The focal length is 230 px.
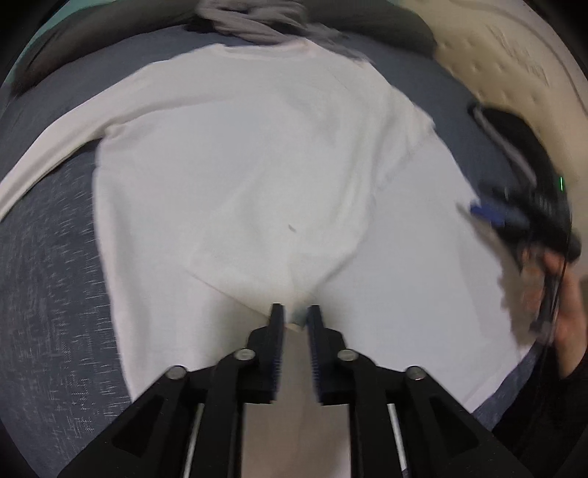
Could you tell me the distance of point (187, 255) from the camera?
138mm

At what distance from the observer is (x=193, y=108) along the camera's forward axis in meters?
0.183

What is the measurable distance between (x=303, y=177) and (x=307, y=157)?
0.024m

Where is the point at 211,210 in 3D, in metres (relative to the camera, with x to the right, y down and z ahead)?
(-0.061, -0.027, 0.152)

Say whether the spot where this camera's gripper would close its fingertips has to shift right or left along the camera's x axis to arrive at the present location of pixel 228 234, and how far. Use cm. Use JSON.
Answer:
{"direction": "left", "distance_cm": 4.6}

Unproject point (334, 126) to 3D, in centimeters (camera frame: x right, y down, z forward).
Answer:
(4.3, -13.3, 22.0)

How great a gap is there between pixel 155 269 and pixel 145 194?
2.43 inches

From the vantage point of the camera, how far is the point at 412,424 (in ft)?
0.151

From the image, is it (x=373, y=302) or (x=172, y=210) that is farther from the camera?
(x=373, y=302)

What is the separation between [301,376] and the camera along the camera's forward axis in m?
0.128

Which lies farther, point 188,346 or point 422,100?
point 422,100

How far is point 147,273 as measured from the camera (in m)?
0.127

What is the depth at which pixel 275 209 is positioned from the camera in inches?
6.51

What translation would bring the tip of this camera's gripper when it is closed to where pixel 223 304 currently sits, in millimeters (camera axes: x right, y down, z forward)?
(-45, 0, 2)

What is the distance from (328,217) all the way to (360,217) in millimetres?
31

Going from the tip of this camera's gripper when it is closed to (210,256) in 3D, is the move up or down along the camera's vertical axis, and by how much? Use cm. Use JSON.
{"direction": "up", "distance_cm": 2.9}

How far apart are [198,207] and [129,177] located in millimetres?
75

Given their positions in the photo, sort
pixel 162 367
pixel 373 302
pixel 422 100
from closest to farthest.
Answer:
1. pixel 162 367
2. pixel 373 302
3. pixel 422 100

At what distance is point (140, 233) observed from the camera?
13.5cm

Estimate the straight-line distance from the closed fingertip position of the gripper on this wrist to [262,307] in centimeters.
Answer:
2.2

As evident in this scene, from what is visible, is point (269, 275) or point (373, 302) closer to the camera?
point (269, 275)

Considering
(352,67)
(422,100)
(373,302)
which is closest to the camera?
(373,302)

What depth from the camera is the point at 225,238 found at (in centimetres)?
14.6

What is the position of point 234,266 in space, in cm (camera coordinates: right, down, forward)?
(-4.0, 1.2, 14.1)

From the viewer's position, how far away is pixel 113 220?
0.130 metres

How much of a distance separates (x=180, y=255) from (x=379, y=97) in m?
0.349

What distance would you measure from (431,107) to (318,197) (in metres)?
0.600
